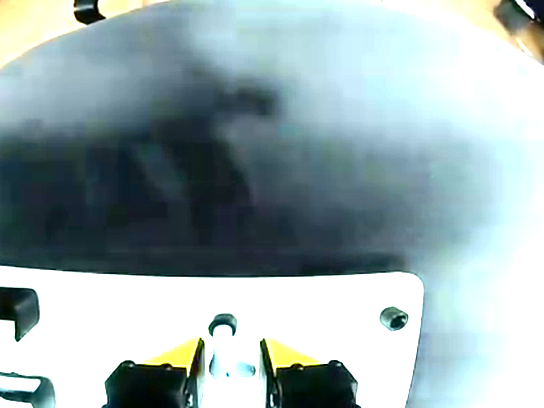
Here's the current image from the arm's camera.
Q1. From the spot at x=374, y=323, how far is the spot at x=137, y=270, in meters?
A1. about 0.122 m

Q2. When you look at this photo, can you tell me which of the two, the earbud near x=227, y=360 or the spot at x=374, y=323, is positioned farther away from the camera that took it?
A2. the spot at x=374, y=323

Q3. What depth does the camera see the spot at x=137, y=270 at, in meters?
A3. about 0.130 m

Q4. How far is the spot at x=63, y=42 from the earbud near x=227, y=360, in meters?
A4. about 0.244 m

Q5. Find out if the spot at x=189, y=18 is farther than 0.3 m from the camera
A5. no

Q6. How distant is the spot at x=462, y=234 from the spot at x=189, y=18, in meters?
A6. about 0.214 m

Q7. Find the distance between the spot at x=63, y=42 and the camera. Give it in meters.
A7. about 0.150 m

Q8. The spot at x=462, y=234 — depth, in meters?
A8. about 0.139 m

